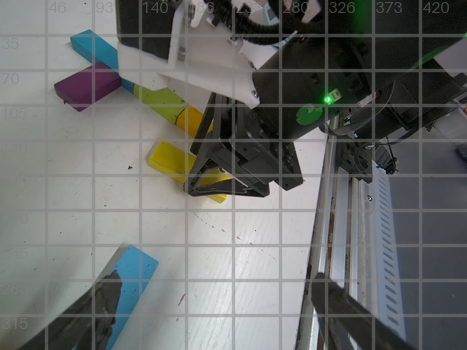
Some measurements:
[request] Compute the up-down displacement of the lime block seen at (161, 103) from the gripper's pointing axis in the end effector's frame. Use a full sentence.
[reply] Measured in the wrist cam image, the lime block seen at (161, 103)'s vertical distance from the end effector's aim line is 5.1 cm up.
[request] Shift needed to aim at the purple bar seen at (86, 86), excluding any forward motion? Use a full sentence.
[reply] Lining up the fingers on the purple bar seen at (86, 86) means moving them 13.7 cm to the left and 7.0 cm up.
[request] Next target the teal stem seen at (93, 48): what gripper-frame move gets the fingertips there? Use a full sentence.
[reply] Seen from the gripper's frame, the fingertips reach the teal stem seen at (93, 48) by moving 14.6 cm to the left, 10.6 cm up and 21.0 cm forward.
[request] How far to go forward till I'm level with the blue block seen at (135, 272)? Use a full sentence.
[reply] For the fingertips to be even with the blue block seen at (135, 272), the arm must advance 4.2 cm.
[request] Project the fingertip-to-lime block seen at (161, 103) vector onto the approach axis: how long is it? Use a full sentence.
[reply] Ignoring sideways offset, the lime block seen at (161, 103) is ahead of the fingertips along the approach axis by 18.3 cm.
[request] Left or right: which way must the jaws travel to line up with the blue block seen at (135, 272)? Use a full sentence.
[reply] Relative to the end effector, the blue block seen at (135, 272) falls on the left.
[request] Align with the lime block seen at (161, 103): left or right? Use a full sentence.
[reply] The side of the gripper that the lime block seen at (161, 103) is on is the left.
